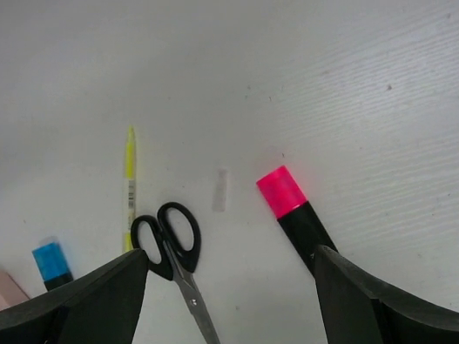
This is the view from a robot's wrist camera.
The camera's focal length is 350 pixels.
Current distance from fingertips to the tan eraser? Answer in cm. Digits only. 31
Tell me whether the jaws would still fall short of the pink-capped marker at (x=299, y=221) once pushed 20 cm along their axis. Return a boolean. False
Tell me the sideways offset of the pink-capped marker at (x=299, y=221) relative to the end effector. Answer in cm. 5 to the right
